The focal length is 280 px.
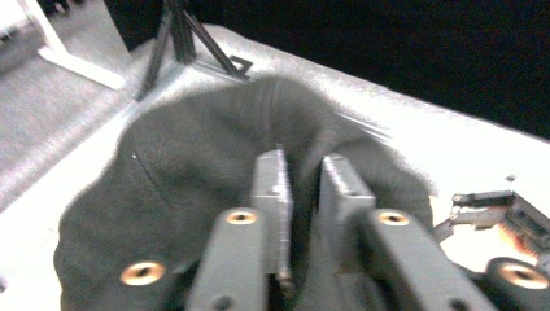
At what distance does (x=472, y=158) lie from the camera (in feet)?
3.773

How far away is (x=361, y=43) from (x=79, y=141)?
4.376ft

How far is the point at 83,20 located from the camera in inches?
67.62

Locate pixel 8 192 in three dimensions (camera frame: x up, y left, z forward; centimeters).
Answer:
(-13.9, 101.1, 106.0)

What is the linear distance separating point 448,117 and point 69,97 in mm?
1794

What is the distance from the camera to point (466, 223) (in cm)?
30.2

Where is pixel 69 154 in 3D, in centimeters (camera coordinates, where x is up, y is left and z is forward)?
(0.4, 87.2, 118.3)

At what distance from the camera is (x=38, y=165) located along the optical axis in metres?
1.140

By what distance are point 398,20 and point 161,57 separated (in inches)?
43.64

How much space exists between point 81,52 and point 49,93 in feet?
1.086

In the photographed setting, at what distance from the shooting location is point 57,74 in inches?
56.41

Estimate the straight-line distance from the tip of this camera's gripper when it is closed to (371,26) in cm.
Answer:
129.5

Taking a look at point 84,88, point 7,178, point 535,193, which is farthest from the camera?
point 84,88

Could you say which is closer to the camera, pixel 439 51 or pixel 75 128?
pixel 439 51

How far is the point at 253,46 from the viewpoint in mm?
1497

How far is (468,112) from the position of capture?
1.294m

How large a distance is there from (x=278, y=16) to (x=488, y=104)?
1.037m

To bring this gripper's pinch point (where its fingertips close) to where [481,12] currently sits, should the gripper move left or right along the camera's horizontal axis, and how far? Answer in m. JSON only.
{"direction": "right", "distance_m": 0.718}

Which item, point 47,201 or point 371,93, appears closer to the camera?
point 47,201

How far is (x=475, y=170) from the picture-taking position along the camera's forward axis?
43.94 inches

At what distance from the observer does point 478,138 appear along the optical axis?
121.9 cm

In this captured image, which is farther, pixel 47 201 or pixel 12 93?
pixel 12 93

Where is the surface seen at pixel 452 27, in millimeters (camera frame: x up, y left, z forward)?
(488, -673, 1063)

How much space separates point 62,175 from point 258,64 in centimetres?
99.0

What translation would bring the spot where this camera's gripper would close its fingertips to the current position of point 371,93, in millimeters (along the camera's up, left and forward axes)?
(301, -448, 1221)

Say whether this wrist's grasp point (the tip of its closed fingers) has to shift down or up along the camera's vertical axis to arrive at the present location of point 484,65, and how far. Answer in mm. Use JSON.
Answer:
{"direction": "up", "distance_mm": 368}

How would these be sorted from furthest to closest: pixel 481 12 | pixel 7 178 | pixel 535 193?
pixel 7 178, pixel 481 12, pixel 535 193
